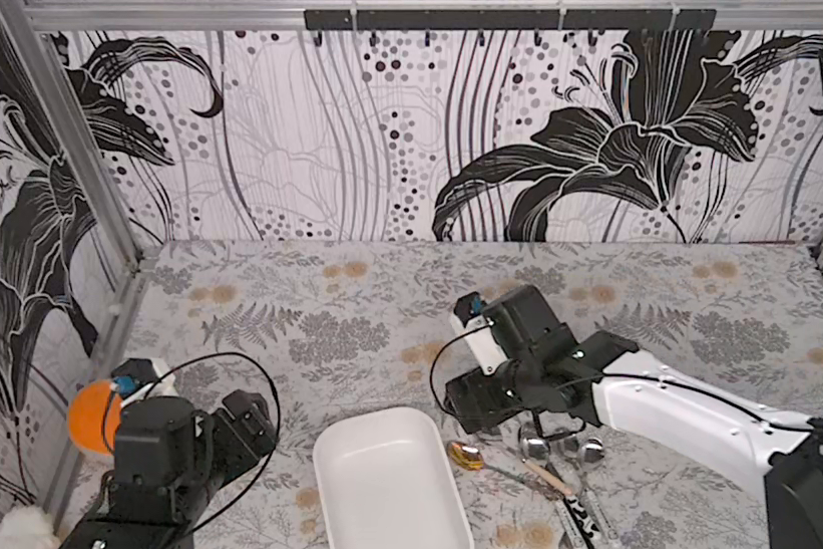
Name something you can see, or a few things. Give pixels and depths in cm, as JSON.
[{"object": "white rectangular storage box", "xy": [395, 507], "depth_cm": 94.0}, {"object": "black bar on rail", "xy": [316, 20], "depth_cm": 92.5}]
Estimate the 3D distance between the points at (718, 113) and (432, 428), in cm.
62.7
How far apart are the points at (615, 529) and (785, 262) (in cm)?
59.2
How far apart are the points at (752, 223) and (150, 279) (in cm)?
101.4
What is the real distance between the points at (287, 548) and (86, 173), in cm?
64.8
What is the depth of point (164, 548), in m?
0.533
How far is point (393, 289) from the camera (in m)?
1.188
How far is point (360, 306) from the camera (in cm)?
116.4
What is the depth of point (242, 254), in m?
1.242
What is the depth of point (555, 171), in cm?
115.8
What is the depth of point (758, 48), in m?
1.009
